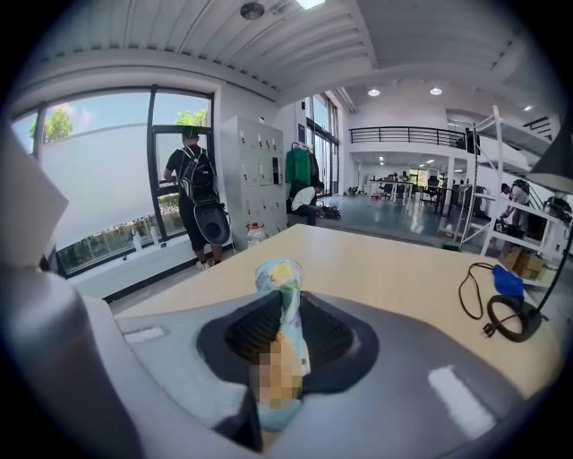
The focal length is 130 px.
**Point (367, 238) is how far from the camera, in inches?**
19.9 inches

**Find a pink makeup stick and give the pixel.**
can't see any pink makeup stick

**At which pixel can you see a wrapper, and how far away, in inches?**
(277, 274), 4.4 inches

